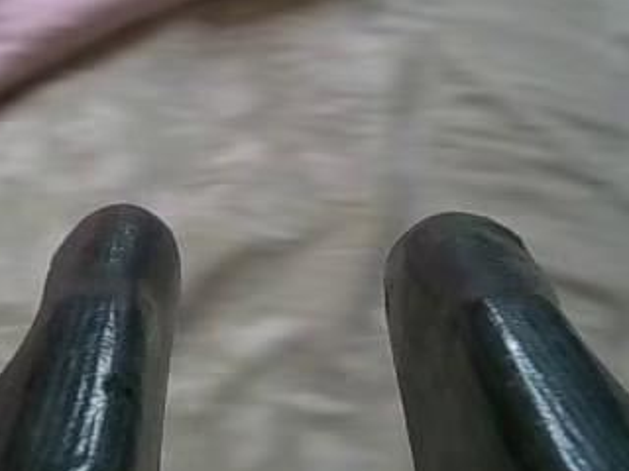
**Question:** If you measured straight from pixel column 417, row 150 to pixel column 612, row 110 with a ruler, what would you get, in inches? Number only.
**Answer:** 5.9

**Question:** Seen from the camera, which is farther off, pixel column 565, row 201 or pixel column 376, row 440?
**Answer:** pixel column 565, row 201

**Question:** Is pixel column 252, row 0 more remote from the camera than pixel column 81, row 120? Return a boolean.
**Answer:** true

**Question:** From the camera, how far is pixel column 417, row 150, in inches? Number only.
**Answer:** 20.7

